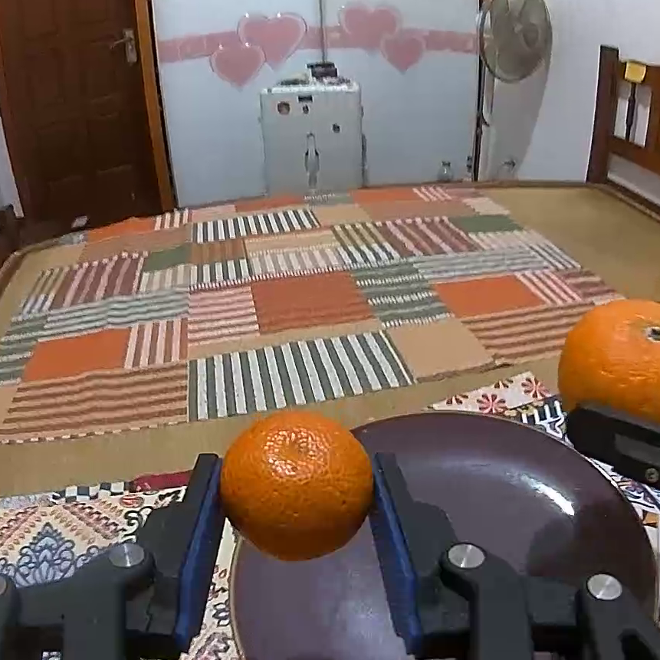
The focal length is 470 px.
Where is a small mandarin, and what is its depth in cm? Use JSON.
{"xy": [297, 494], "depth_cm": 9.8}
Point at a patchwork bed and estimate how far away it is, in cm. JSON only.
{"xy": [299, 313], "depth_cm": 74.4}
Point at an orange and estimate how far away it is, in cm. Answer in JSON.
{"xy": [636, 356], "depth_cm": 12.3}
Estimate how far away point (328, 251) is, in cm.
92.8
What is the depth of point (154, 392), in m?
0.61
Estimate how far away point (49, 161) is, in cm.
220.4
